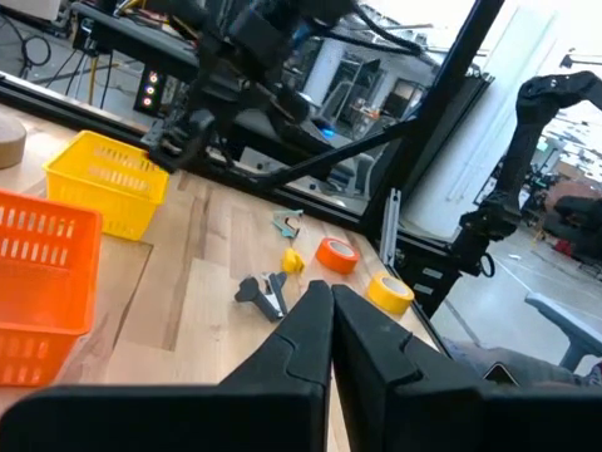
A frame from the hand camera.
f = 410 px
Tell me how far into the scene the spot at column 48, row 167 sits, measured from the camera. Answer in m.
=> About 0.37 m.
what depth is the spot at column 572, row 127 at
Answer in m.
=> It's 3.39 m away.
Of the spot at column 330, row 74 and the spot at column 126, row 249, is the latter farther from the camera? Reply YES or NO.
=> NO.
